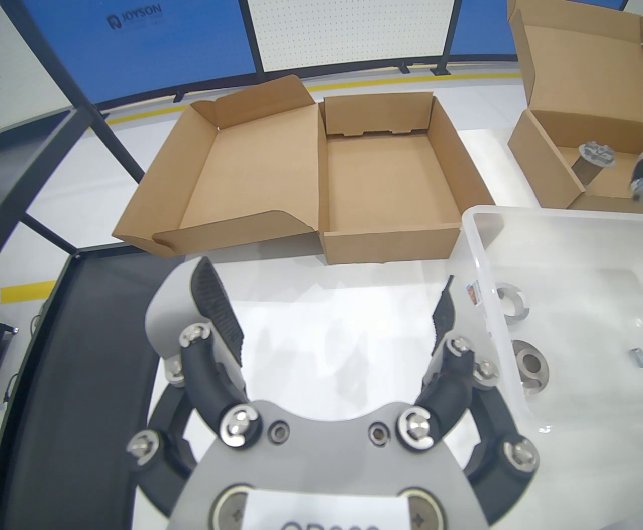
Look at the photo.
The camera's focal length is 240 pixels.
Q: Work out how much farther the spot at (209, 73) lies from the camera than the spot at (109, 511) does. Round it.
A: Roughly 110 cm farther from the camera.
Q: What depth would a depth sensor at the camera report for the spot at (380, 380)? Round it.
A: Approximately 25 cm.
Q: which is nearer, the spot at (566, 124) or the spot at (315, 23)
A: The spot at (566, 124) is nearer the lens.
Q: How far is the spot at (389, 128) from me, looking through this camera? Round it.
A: I'd say 46 cm.
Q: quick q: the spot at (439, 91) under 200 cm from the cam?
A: yes
